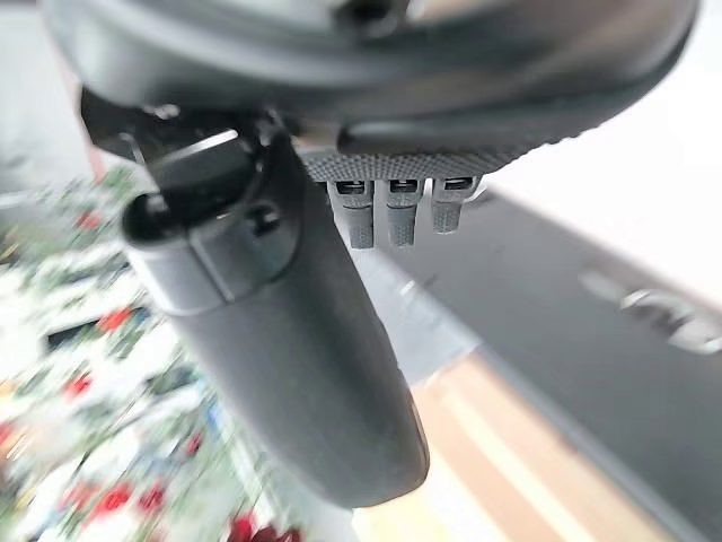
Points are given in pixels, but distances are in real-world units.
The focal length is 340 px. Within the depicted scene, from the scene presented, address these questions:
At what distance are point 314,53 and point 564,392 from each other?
1.448ft

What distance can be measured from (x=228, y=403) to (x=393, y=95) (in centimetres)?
6.2

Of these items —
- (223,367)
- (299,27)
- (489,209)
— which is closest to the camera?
(299,27)

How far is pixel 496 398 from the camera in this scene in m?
0.401

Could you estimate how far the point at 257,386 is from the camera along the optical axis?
2.44 inches

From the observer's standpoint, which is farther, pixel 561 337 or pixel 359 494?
pixel 561 337

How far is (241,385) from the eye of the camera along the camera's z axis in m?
0.062

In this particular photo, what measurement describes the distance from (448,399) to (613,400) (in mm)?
180

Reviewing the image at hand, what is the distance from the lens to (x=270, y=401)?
2.51 inches

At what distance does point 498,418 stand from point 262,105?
0.414m

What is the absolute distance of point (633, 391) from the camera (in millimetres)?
390

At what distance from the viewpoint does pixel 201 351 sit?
0.061 meters

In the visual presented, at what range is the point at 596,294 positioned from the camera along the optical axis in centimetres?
51.7

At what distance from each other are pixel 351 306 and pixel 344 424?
0.024 m

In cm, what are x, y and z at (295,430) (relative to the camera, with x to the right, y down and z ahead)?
(-1.3, 3.0, 6.7)

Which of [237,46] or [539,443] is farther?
[539,443]

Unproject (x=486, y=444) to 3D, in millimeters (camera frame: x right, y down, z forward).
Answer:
(135, 174, 360)

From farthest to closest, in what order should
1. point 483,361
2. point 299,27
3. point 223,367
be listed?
1. point 483,361
2. point 223,367
3. point 299,27

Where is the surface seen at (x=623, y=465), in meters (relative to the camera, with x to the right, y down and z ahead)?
(0.255, 0.179, 0.325)

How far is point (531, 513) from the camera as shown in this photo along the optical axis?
0.315 m

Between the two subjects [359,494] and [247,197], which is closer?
[247,197]

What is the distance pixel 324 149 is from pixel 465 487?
1.195 feet

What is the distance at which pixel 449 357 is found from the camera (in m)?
0.466
